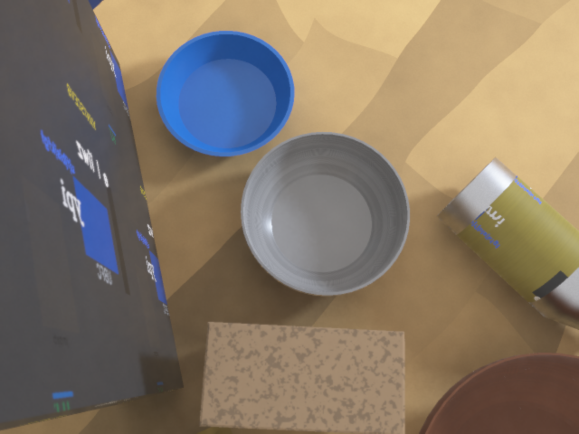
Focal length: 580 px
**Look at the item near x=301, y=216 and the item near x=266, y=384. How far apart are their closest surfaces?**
2.2 centimeters.

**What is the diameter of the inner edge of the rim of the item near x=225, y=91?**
7.7 centimeters.

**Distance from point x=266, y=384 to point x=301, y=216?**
14.1 centimeters.

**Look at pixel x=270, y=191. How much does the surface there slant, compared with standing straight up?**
50 deg.

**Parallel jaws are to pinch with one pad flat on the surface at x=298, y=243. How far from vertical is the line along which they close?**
0 deg.

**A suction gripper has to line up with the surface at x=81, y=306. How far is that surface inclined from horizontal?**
90 deg.

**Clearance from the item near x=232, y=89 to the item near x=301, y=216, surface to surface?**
1.0 centimeters.

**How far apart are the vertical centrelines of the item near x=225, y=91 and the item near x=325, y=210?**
9.5 centimeters.

